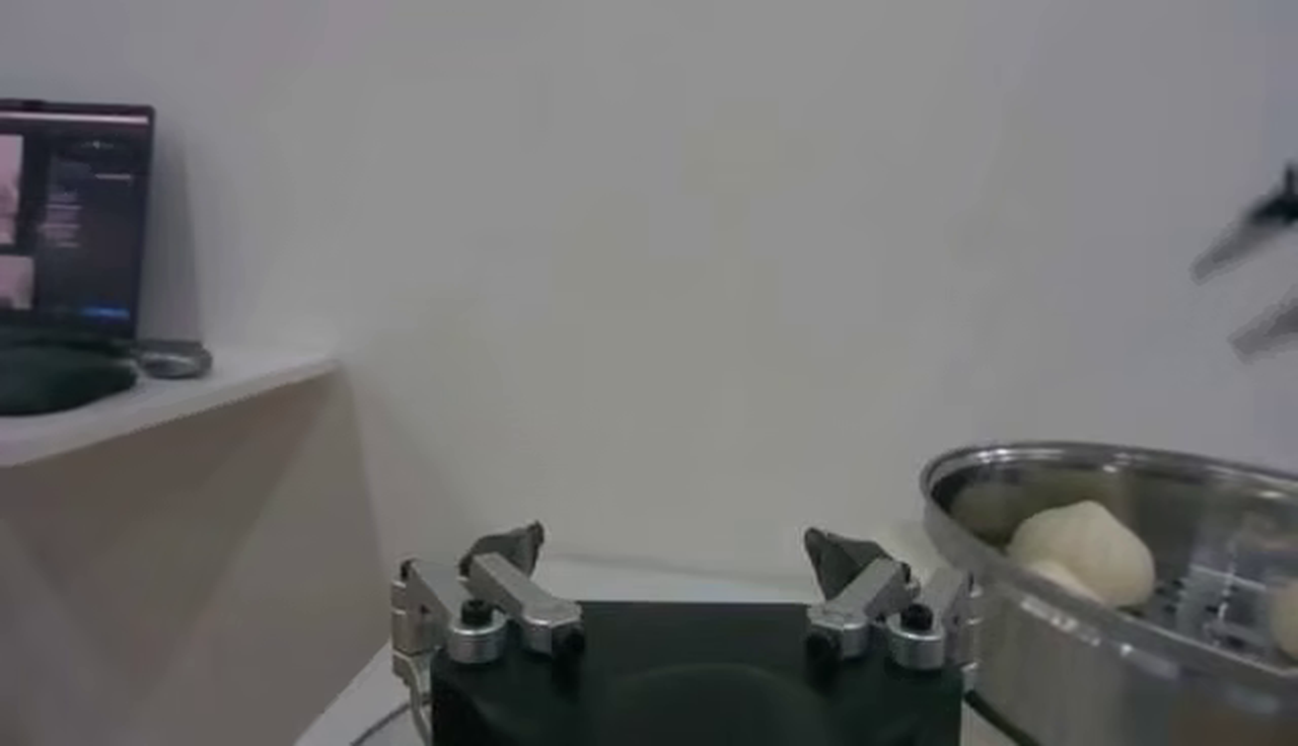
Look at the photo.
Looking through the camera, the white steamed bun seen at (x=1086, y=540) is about 0.387 m away.
